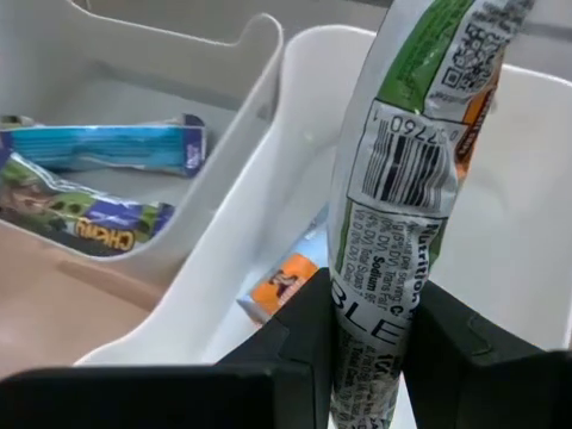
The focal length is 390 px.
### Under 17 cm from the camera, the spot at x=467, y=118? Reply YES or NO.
YES.

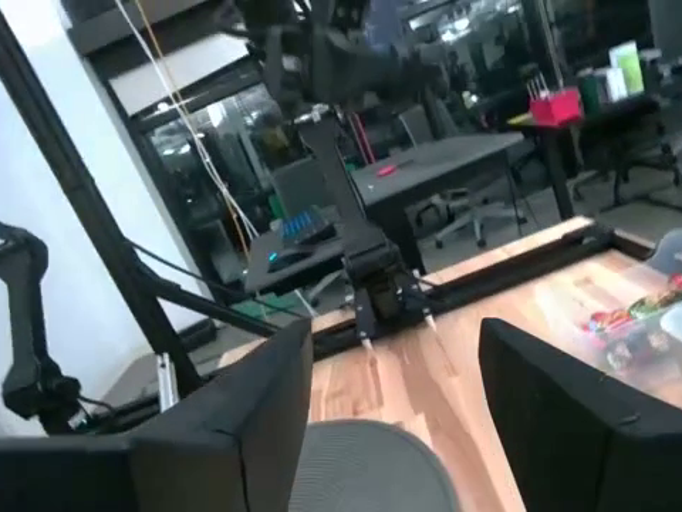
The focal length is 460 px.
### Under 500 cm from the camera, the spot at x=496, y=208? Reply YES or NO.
YES.

